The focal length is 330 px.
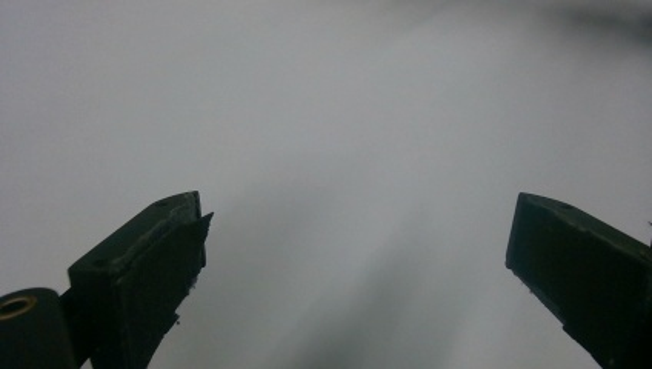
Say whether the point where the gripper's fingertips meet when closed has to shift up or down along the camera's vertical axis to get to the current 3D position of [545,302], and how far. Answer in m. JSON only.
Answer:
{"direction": "down", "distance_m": 0.021}

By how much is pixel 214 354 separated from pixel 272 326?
26mm

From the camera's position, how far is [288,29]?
0.948ft

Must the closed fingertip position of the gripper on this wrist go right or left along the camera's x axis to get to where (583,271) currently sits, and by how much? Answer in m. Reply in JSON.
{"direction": "right", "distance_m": 0.045}

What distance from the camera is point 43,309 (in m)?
0.05

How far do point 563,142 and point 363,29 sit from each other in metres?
0.18

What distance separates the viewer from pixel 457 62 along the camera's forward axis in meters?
0.28

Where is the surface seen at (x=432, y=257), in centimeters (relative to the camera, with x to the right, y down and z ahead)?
(5.5, 3.8, 17.3)

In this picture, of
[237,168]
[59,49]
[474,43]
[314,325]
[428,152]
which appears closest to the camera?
[314,325]

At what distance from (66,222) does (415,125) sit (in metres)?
0.21

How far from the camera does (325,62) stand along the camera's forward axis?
26.5cm

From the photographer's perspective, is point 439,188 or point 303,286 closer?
point 303,286

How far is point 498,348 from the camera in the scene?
0.15m

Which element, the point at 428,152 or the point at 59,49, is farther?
the point at 59,49

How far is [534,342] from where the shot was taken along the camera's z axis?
0.501 ft

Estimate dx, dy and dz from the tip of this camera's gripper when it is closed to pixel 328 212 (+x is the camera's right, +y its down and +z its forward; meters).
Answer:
(-0.008, 0.008, 0.070)

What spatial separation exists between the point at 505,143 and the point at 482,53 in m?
0.11

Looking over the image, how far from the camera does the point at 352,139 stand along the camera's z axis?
0.714ft

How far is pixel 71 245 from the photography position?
0.525 feet

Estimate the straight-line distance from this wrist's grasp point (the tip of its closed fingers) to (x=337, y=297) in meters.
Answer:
0.06

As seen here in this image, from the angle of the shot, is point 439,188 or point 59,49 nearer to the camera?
point 439,188

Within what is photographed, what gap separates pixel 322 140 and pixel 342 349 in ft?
0.40

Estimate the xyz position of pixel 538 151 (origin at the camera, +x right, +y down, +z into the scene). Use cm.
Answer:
(14.5, -2.3, 22.6)

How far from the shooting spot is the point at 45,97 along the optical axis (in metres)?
0.22

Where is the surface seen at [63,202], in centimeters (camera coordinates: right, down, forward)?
(-13.8, 0.9, 17.4)

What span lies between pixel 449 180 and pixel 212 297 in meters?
0.15

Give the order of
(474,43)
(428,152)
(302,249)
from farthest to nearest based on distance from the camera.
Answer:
(474,43), (428,152), (302,249)
